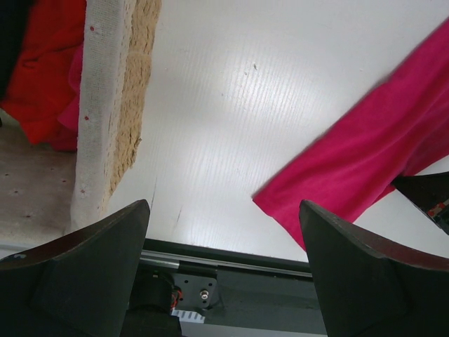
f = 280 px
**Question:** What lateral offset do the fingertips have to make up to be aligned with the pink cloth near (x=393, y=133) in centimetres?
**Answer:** Right: 22.2 cm

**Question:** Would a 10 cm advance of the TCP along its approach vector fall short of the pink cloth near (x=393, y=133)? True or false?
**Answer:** True

